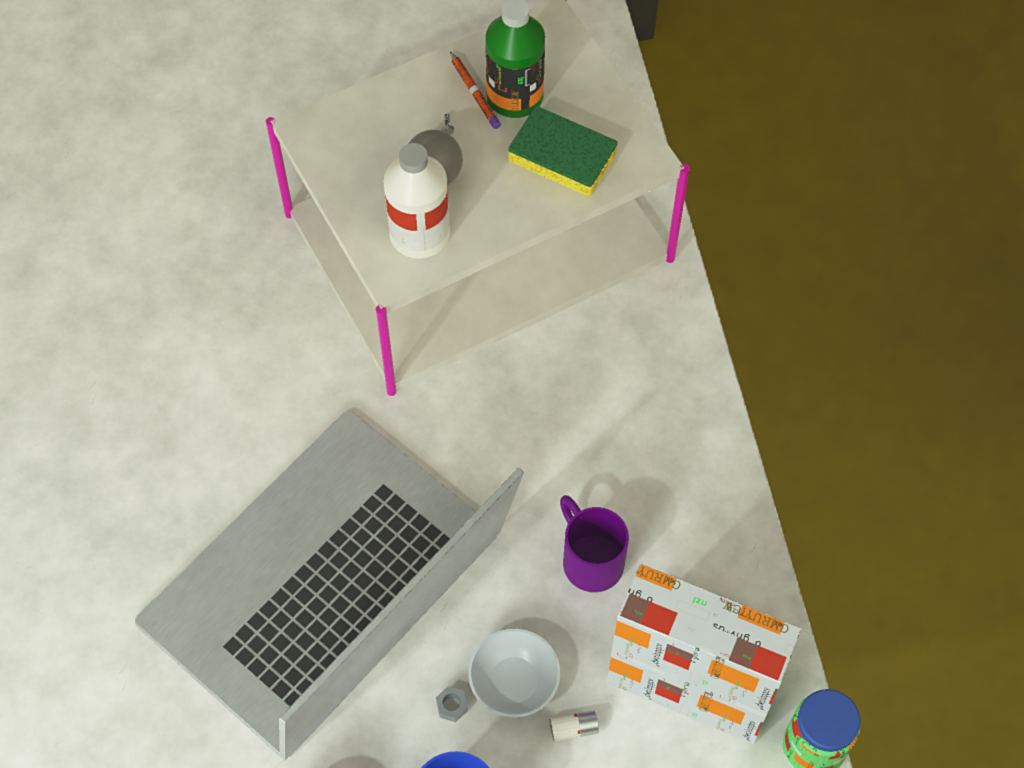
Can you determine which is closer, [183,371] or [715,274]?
[183,371]

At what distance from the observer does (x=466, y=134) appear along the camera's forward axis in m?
2.044

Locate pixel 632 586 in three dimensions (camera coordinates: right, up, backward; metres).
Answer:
(0.122, -0.204, -1.769)

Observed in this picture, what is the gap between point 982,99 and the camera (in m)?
3.314

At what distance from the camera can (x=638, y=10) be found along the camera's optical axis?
328.7 centimetres

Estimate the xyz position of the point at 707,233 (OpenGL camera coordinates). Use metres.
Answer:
(0.354, 0.273, -3.176)

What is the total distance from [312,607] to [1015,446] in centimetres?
148.4

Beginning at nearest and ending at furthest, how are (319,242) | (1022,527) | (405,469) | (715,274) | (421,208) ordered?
1. (421,208)
2. (405,469)
3. (319,242)
4. (1022,527)
5. (715,274)

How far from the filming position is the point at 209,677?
1940 millimetres

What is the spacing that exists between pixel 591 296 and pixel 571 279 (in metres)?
0.033

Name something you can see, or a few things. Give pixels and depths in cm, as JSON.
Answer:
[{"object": "mug", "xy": [593, 546], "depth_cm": 202.1}, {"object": "pen", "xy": [475, 91], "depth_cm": 205.9}]

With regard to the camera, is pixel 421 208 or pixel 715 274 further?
pixel 715 274

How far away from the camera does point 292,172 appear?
2.261 m

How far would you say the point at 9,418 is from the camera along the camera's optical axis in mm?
2099

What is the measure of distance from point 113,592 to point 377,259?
485 mm

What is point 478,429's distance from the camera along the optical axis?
2.093 metres

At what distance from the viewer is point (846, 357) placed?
3.060 metres

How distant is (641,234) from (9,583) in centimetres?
86.8
